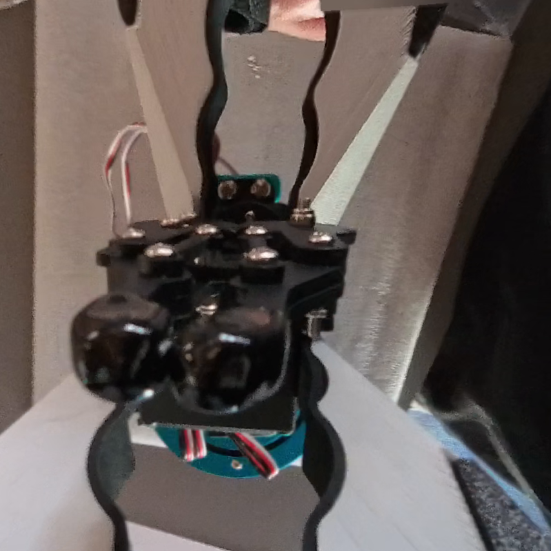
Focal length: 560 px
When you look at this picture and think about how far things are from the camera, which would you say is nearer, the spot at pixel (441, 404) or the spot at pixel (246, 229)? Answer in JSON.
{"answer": "spot at pixel (246, 229)"}
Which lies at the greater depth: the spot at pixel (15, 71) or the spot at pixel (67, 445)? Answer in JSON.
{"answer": "spot at pixel (15, 71)"}
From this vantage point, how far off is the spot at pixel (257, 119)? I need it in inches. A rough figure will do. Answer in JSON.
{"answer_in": 15}
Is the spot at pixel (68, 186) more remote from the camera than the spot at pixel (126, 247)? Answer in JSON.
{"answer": true}
